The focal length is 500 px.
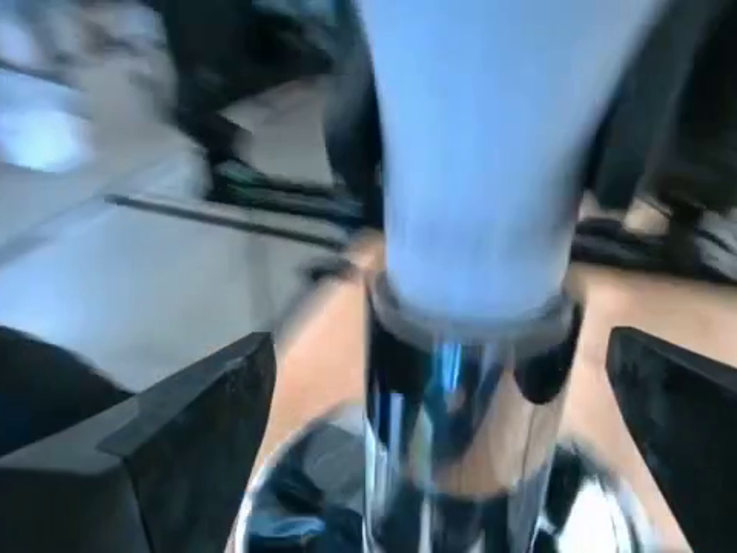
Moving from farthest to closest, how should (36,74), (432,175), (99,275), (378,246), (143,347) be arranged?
(36,74)
(99,275)
(143,347)
(378,246)
(432,175)

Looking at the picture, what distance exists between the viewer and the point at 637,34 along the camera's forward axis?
0.059 metres

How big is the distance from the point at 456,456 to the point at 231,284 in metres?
1.786

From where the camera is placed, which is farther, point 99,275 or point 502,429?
point 99,275

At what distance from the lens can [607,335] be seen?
457 millimetres

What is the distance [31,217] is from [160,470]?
9.086 feet

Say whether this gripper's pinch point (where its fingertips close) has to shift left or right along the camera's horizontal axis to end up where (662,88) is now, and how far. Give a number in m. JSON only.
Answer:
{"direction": "right", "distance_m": 0.022}

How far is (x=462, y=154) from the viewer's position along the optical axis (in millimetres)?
64

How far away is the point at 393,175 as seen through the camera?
7.4 cm

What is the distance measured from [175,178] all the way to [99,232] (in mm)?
545

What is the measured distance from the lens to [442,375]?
80mm

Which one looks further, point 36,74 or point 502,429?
point 36,74

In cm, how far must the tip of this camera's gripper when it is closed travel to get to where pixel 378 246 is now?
50.9

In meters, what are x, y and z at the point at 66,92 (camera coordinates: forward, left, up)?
(2.769, 1.644, 1.005)

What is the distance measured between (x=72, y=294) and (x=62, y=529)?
2.059 meters

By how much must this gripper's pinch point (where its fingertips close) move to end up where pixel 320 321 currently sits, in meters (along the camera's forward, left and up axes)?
(0.398, 0.065, -0.028)

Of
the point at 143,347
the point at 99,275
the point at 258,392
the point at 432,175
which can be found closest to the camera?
the point at 432,175

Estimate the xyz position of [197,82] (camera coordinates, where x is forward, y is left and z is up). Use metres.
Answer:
(0.647, 0.220, 0.251)

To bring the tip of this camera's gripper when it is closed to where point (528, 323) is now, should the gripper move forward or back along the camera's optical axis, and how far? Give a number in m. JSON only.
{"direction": "back", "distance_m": 0.031}

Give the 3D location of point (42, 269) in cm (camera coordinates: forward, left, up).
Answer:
(198.1, 126.5, 2.7)

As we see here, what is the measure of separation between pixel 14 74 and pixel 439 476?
347.0 centimetres

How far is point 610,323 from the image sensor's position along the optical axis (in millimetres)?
470

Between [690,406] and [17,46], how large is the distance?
3740mm

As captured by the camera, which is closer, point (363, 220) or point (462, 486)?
point (462, 486)

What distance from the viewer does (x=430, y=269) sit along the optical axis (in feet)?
0.253

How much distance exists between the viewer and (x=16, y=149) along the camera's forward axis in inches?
112.38

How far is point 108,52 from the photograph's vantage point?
331.6 cm
